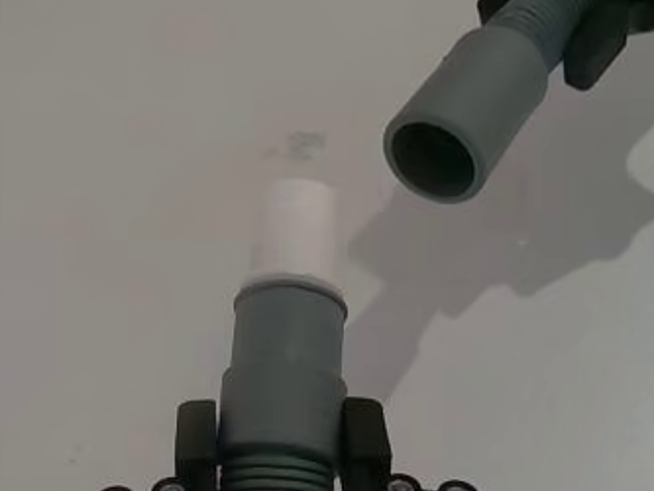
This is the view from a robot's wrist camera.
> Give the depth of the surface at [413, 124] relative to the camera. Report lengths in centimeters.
Maybe 20.5cm.
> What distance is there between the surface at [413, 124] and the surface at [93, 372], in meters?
About 0.171m apart.
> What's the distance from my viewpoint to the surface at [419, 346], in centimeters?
Roughly 28.2cm from the viewpoint.
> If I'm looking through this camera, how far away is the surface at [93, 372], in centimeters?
Estimated at 30.2cm.
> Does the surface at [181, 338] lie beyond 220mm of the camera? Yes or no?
yes
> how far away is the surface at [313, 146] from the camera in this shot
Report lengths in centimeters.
The surface at [313, 146] sits about 35.1cm away.
